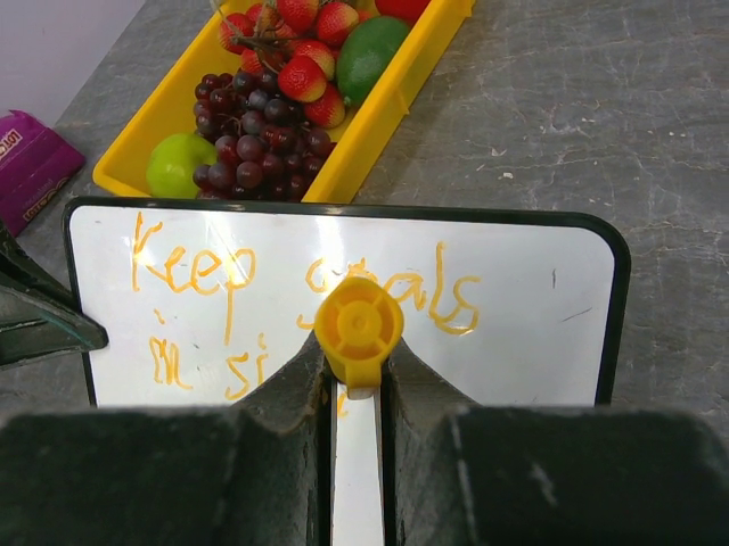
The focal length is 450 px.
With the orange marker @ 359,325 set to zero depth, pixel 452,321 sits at 110mm.
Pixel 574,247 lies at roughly 173mm from the camera.
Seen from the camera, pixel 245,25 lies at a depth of 411mm.
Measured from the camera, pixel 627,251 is 168mm away.
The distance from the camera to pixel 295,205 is 209mm.
